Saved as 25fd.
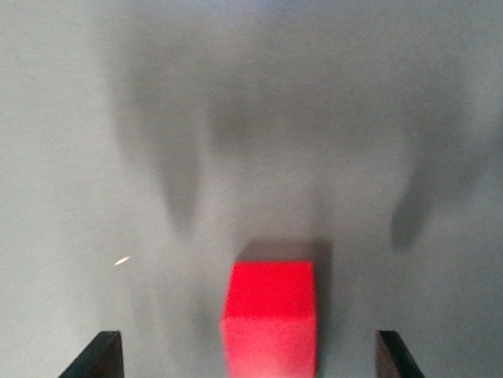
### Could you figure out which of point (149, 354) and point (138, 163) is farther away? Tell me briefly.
Looks like point (149, 354).

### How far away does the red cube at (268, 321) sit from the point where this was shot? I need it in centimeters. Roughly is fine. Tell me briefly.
Its depth is about 15 cm.

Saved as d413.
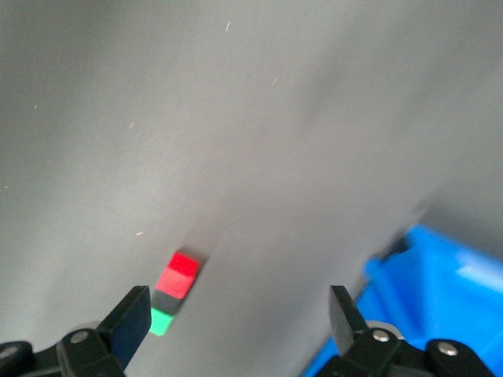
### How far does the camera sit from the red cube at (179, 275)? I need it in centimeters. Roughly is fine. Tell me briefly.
About 36 cm from the camera.

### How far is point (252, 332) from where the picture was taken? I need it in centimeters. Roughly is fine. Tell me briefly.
42 cm from the camera.

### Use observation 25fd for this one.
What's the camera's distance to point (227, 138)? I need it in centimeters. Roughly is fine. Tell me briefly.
I'd estimate 16 cm.

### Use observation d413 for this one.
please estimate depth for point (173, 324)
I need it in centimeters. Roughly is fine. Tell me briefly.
It's roughly 42 cm from the lens.

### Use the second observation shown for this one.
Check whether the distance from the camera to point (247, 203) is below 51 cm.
Yep

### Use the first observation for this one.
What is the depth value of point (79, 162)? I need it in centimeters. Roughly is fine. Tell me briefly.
16 cm.

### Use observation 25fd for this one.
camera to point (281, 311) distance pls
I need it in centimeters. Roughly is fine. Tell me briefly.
About 15 cm from the camera.

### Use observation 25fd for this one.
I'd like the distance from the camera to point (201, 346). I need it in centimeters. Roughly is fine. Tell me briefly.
It's about 20 cm away.

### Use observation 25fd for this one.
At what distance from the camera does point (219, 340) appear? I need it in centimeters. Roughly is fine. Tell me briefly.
20 cm or so.

